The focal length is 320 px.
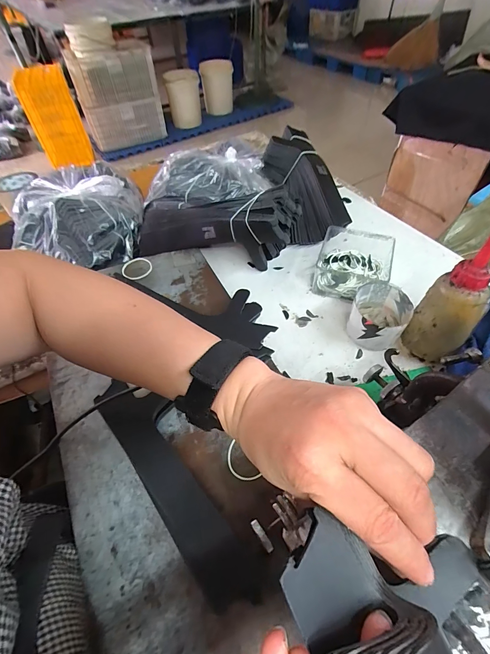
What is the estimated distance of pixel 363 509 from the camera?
13.6cm

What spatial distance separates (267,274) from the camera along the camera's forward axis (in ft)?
1.609

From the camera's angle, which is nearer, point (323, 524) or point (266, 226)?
point (323, 524)

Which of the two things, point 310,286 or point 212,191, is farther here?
point 212,191

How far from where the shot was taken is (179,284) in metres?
0.468

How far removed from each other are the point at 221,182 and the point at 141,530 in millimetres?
535

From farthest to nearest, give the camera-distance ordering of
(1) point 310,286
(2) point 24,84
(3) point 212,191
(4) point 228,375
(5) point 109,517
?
(2) point 24,84, (3) point 212,191, (1) point 310,286, (5) point 109,517, (4) point 228,375

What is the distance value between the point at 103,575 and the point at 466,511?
0.285 meters

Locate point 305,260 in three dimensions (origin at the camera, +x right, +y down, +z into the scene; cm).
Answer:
(9.7, -10.7, 50.6)

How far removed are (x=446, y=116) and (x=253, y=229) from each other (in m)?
1.317

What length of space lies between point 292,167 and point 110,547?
606mm

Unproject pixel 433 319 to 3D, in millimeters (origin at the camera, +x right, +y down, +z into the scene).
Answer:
(207, -8, 346)

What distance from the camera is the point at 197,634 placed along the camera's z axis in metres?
0.246

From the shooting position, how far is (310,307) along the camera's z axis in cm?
44.3

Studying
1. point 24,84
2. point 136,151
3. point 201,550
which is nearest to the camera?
point 201,550

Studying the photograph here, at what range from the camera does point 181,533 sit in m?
0.277

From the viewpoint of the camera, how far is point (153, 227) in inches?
19.82

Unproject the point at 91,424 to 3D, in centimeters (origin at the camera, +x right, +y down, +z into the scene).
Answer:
(-17.0, 10.8, 34.9)

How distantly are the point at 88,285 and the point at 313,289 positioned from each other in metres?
0.314

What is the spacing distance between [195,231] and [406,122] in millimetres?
1300

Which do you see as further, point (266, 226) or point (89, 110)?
point (89, 110)

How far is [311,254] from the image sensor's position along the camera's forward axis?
51.1cm

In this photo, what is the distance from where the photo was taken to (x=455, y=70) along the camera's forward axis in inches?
46.64
